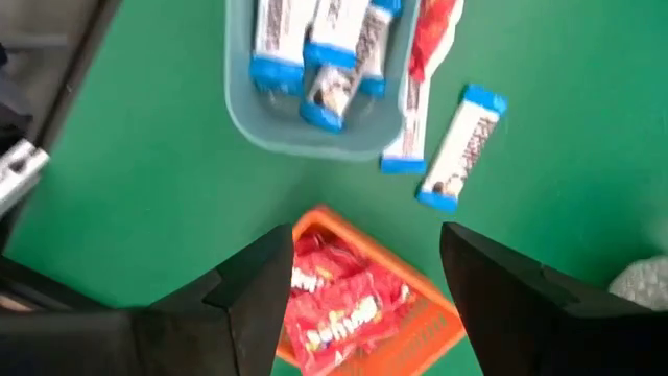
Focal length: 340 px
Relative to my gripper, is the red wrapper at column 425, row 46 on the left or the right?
Right
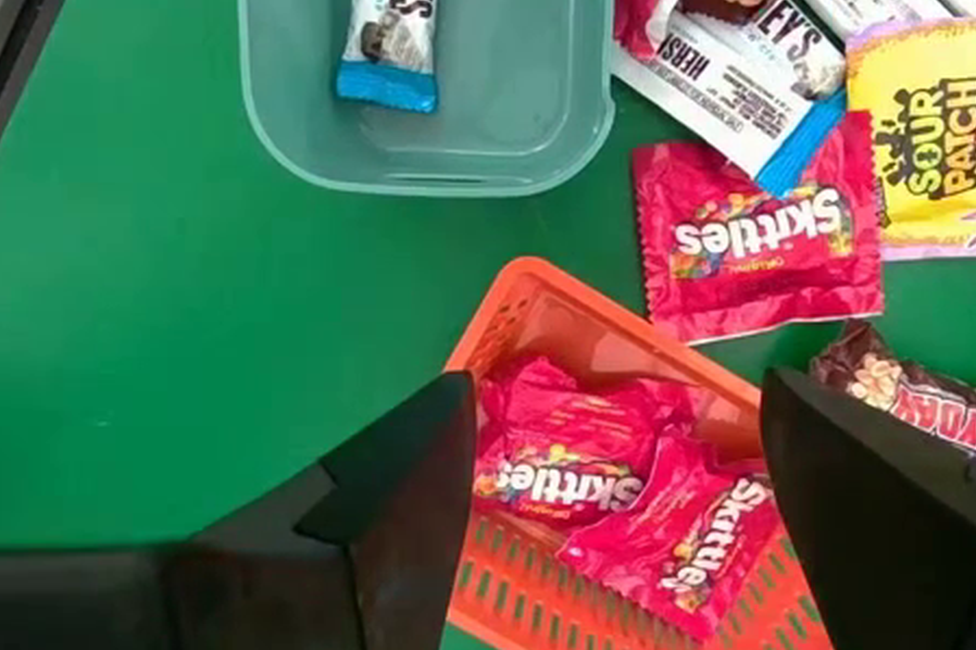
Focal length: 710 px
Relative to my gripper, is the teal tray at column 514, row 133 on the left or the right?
Left
